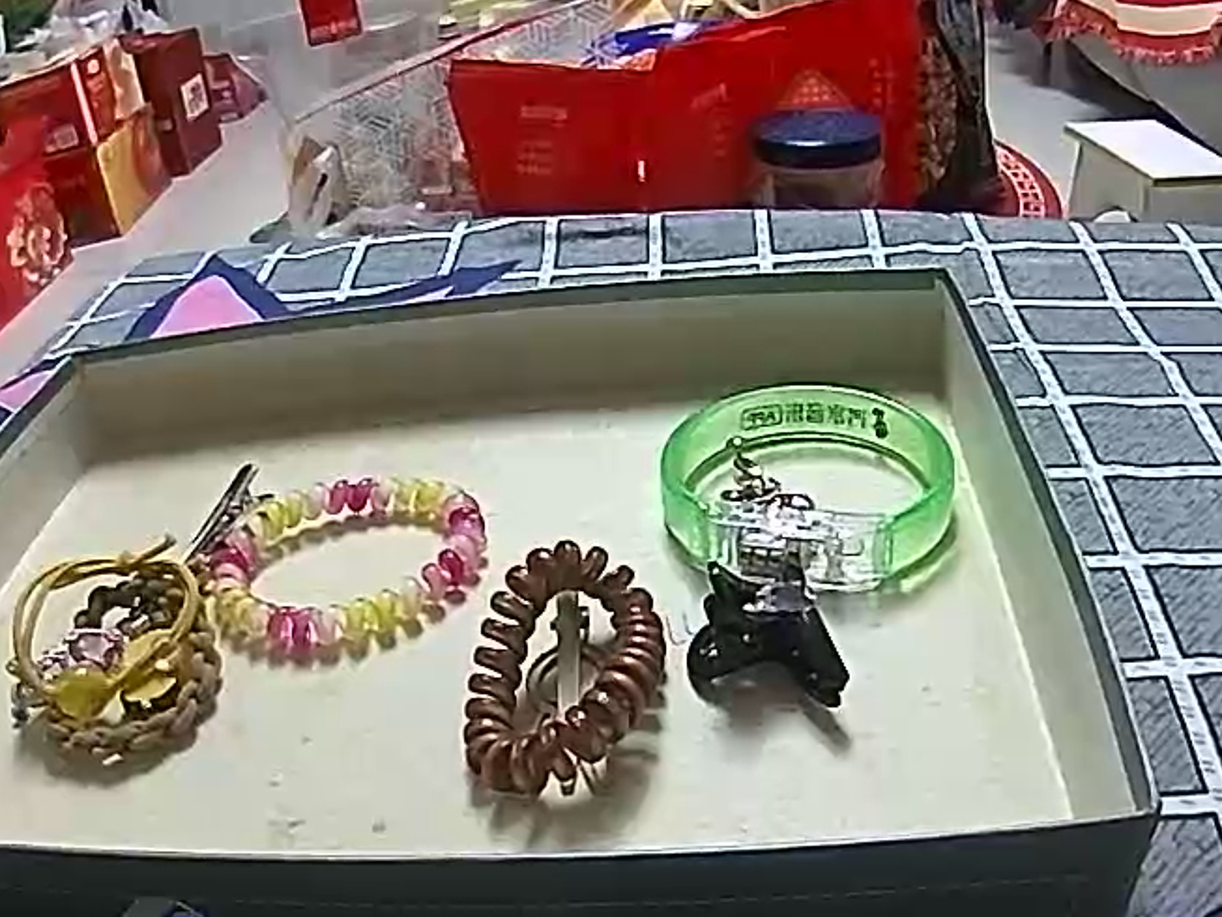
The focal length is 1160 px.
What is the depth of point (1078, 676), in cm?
21.5
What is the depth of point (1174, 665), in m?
0.24
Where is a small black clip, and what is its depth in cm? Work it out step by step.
Location: (755, 618)
Edge pixels: (701, 628), (834, 642)
Size in pixels = √((834 − 701)² + (642 − 628)²) = 134 px
Real size ≈ 2.8 cm
Depth = focal length × real size / size in pixels = 1160 × 2.8 / 134 = 24.2 cm
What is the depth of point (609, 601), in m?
0.25
